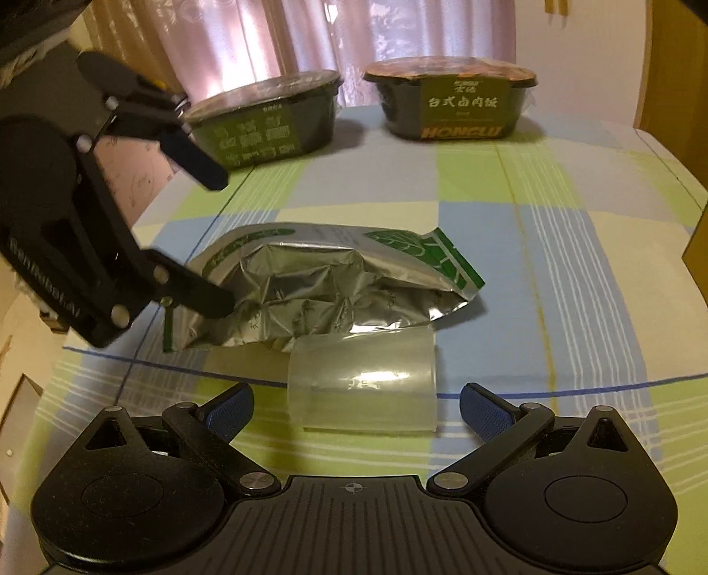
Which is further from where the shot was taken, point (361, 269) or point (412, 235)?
point (412, 235)

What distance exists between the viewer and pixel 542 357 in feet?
0.55

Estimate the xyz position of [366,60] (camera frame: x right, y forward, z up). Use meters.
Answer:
(0.063, 1.035, 0.954)

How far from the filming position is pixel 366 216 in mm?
270

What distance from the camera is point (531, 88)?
0.894 feet

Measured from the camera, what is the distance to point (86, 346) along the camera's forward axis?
0.23 meters

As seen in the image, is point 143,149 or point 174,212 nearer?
point 174,212

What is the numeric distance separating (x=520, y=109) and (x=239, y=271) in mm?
362

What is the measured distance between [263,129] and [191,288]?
27.3 cm

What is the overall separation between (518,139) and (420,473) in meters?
0.38

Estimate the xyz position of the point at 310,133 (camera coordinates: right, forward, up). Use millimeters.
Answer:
(-45, 342, 197)

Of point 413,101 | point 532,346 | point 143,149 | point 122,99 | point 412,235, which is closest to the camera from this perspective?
point 122,99

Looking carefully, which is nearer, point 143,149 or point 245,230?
point 245,230

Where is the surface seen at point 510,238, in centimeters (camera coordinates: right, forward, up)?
(12.2, 22.9, 5.1)

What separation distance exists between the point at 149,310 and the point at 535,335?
29.1cm

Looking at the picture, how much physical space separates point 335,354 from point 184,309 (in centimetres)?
8.6

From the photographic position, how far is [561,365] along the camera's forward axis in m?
0.16

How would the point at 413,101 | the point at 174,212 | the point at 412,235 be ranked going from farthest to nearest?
1. the point at 174,212
2. the point at 413,101
3. the point at 412,235

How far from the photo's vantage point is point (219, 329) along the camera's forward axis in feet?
0.53

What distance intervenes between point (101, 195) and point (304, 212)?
0.21 meters

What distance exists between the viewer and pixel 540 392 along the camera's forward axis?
0.509ft

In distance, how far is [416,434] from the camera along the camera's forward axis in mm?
156

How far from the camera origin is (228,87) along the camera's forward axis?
110.0 centimetres
